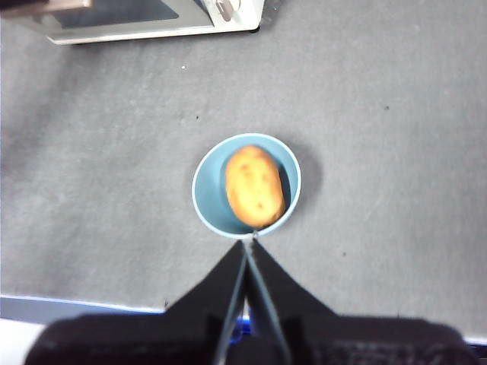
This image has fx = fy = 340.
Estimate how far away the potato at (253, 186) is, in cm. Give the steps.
Real size ~ 6.0 cm
Endpoints: (227, 193), (280, 180)
Size in the image = sqrt((280 - 227)**2 + (193 - 180)**2) = 55 px
Distance from the camera = focal length * real size / size in the image = 340 * 6.0 / 55 = 37.1 cm
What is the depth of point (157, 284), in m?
0.408
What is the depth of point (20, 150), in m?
0.547
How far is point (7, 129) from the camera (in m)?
0.573
